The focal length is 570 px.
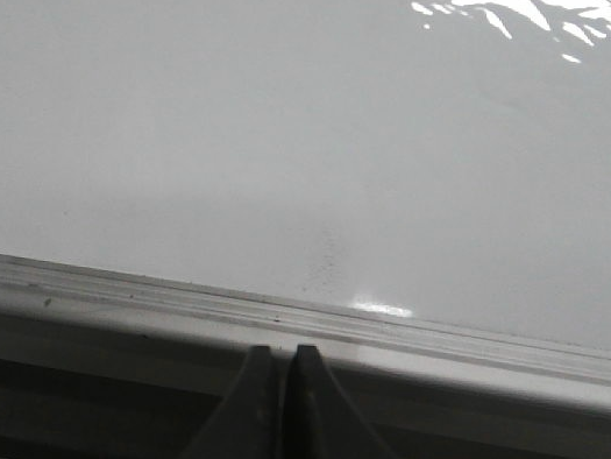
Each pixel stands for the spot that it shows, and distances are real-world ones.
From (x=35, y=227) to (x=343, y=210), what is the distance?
0.11 m

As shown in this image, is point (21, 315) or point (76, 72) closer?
point (21, 315)

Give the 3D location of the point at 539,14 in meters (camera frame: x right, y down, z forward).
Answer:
(0.081, -0.075, 0.204)

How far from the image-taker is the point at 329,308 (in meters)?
0.20

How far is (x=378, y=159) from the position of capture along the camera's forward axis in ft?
0.67

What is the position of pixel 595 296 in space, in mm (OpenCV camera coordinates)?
(96, 22, 196)

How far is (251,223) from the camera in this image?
0.20 metres

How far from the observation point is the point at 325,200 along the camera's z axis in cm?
20.2

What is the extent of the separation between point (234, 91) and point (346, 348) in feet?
0.32

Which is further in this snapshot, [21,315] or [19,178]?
[19,178]

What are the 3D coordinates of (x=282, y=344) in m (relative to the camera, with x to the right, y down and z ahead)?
(-0.008, 0.038, 0.189)

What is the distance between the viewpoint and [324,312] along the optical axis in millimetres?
198

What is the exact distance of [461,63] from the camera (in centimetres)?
20.4

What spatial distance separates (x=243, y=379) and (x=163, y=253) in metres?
0.12

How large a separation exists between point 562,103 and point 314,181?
8.9 cm

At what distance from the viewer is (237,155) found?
0.20 meters

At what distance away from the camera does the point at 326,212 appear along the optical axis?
0.20 metres

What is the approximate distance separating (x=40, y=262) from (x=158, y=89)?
0.08 metres

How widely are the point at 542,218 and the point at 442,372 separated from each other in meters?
0.06

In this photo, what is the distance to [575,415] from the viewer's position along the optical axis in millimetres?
189
